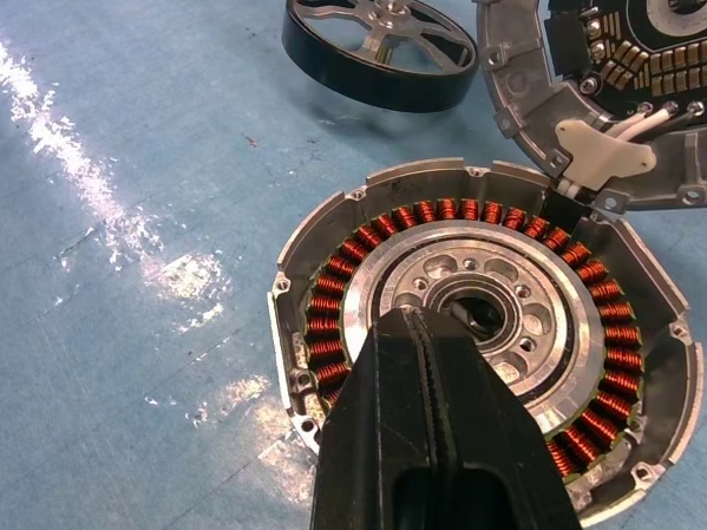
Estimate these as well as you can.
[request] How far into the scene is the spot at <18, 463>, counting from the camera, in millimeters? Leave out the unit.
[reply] 123
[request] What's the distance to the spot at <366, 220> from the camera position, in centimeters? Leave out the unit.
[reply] 13.8
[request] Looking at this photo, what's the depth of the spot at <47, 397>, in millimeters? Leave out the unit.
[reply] 133
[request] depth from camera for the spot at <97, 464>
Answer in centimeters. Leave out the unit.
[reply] 12.2
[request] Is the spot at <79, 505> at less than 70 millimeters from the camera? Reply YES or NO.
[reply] NO
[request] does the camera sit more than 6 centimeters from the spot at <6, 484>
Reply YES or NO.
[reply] YES
